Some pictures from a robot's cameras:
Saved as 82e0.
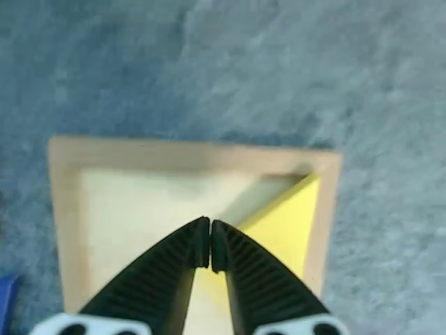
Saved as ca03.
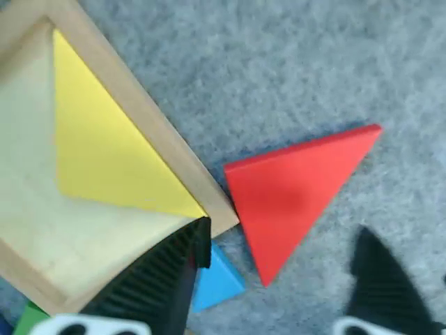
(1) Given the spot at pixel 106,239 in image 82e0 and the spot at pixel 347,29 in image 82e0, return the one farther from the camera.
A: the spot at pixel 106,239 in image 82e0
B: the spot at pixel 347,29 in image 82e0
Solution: A
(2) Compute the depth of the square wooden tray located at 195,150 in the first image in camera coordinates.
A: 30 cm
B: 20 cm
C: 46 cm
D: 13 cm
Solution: D
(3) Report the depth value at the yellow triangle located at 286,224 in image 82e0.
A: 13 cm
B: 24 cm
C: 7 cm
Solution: A
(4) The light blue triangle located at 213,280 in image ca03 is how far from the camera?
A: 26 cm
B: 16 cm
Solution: B
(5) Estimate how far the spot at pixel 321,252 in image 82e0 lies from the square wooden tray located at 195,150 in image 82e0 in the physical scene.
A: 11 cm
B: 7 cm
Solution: B
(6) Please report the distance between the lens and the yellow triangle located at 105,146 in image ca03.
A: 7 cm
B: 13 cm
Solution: B
